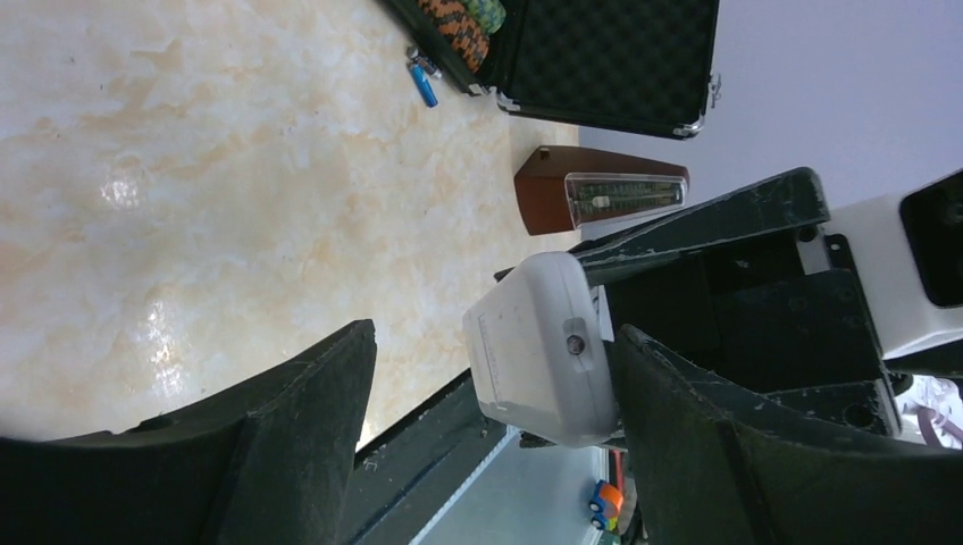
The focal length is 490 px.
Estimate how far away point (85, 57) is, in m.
0.237
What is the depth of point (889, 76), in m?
0.648
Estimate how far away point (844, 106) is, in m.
0.679
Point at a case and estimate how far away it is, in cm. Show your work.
Pixel: (536, 349)
Endpoints: (518, 266), (555, 441)
Span in the image = sqrt((555 - 518)^2 + (441 - 266)^2) = 179 px
Real span ≈ 4.8 cm
Depth = focal length * real span / span in the image = 490 * 4.8 / 179 = 13.1 cm
